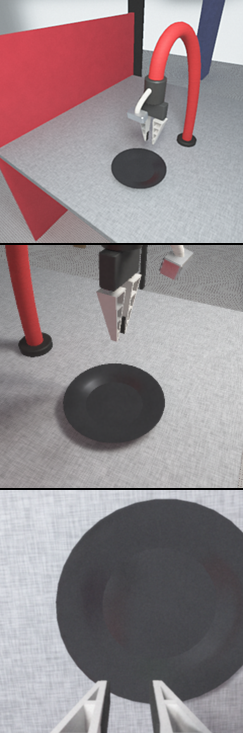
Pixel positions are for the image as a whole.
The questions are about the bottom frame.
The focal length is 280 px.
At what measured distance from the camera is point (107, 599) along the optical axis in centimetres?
30.7

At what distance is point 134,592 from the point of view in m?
0.305

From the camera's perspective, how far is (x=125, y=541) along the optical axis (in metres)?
0.284

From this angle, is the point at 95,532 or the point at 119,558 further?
the point at 119,558

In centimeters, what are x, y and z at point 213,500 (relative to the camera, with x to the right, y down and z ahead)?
(9.4, -11.4, 28.3)

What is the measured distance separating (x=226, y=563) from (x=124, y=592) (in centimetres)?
11.1

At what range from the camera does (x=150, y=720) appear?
0.353 metres

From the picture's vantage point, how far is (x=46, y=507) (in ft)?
0.934

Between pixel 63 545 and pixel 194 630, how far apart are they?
0.172 metres

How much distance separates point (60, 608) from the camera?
29.1 centimetres

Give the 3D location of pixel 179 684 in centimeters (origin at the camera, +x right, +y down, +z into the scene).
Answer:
(6.7, 8.4, 32.2)

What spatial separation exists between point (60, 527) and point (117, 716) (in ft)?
0.770

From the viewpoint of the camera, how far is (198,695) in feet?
1.042

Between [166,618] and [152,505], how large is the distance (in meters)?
0.121

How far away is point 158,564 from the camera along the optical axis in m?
0.297
